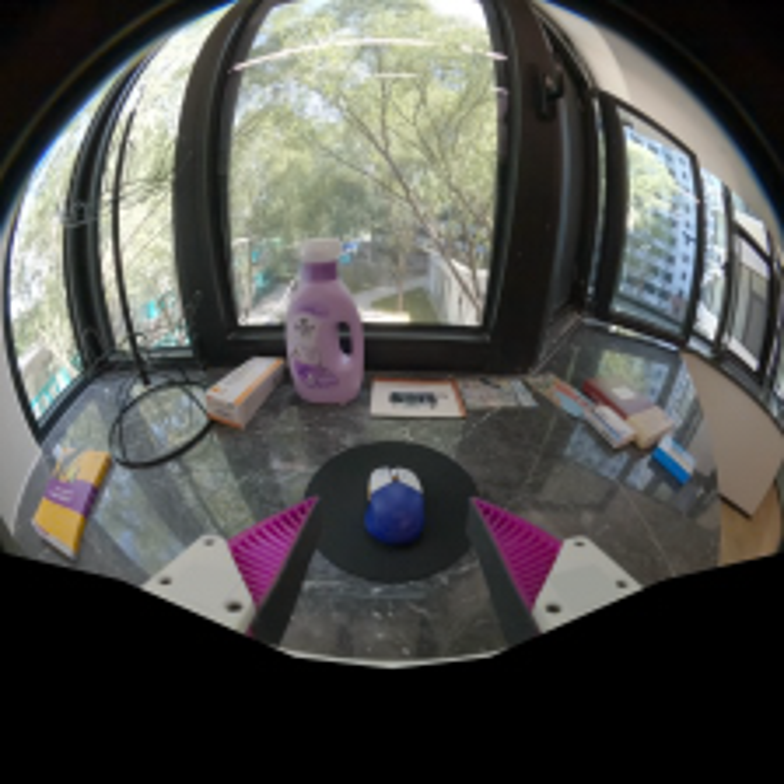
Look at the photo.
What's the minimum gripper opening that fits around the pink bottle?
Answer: about 110 mm
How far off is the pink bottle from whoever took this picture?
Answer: about 487 mm
